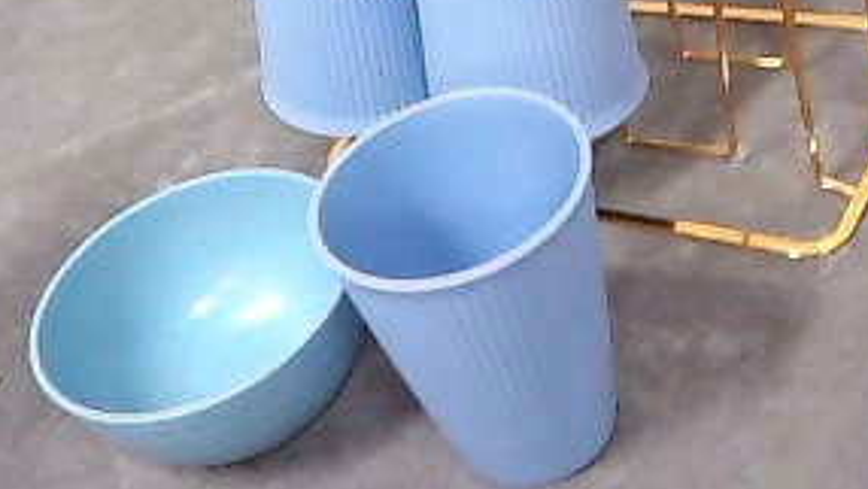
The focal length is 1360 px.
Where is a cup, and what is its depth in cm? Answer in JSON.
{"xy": [456, 226], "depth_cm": 42.7}
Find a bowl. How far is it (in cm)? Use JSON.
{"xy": [198, 332], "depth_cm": 51.8}
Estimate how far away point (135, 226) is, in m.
0.510
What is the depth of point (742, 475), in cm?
42.5
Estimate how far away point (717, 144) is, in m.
0.528
